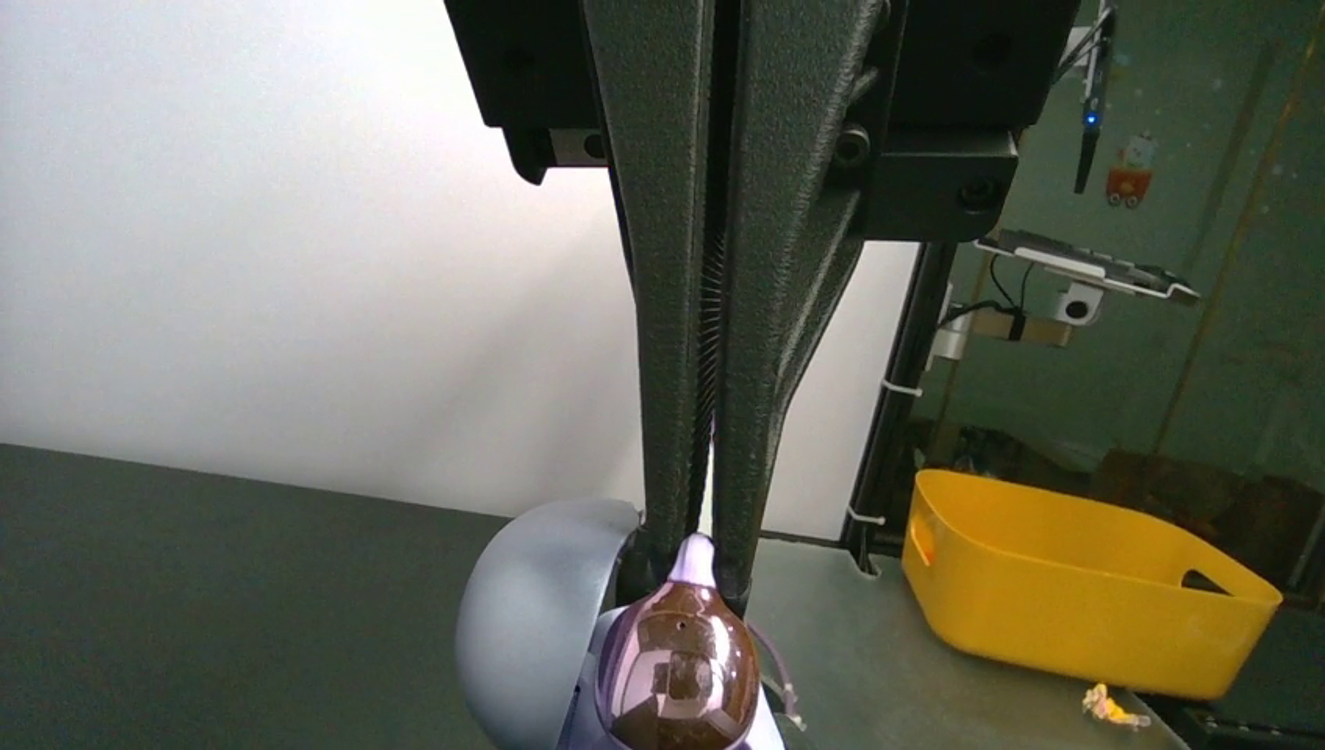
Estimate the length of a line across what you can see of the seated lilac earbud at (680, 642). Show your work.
Actual span: about 1.7 cm
Edge pixels: (605, 642), (752, 642)
Span in pixels = 752 - 605 = 147 px
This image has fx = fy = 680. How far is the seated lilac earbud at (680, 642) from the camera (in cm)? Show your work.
Distance from the camera = focal length * actual span / span in pixels = 680 * 1.7 / 147 = 7.9 cm
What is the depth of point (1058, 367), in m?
2.835
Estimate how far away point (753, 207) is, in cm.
8.1
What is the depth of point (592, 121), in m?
0.131
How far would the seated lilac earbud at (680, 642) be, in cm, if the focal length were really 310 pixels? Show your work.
Distance from the camera = focal length * actual span / span in pixels = 310 * 1.7 / 147 = 3.6 cm
